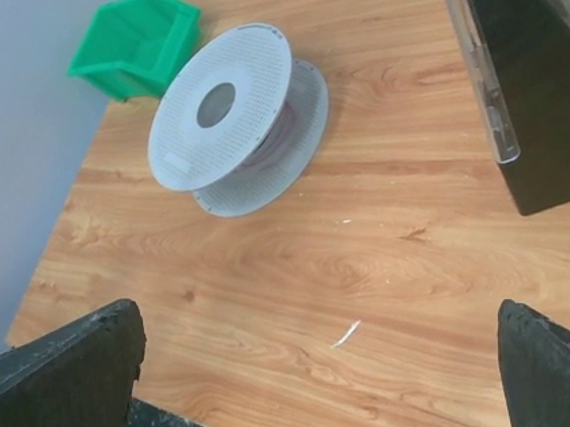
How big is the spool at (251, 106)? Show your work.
Actual span: about 16.3 cm
Edges: (189, 190), (291, 54)
Span in pixels = sqrt((291 - 189)^2 + (190 - 54)^2) = 170 px
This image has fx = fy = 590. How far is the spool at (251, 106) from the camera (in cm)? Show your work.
Depth = focal length * actual span / span in pixels = 590 * 16.3 / 170 = 56.6 cm
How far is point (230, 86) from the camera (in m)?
0.605
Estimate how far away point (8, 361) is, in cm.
10.0
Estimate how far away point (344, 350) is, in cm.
47.7
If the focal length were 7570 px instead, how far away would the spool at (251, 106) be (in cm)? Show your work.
Depth = focal length * actual span / span in pixels = 7570 * 16.3 / 170 = 725.8 cm
